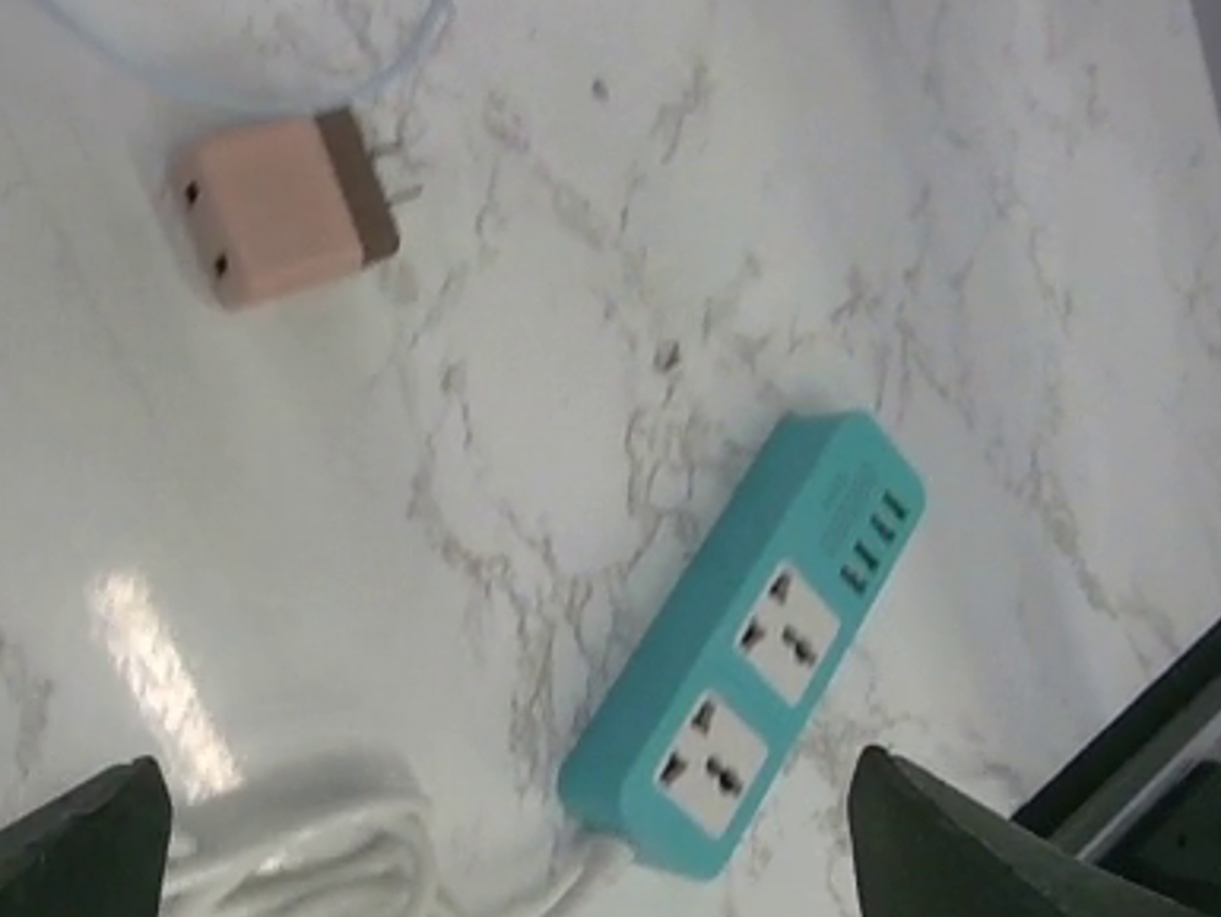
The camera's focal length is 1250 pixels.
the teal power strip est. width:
0.057 meters.
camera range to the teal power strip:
0.368 meters.
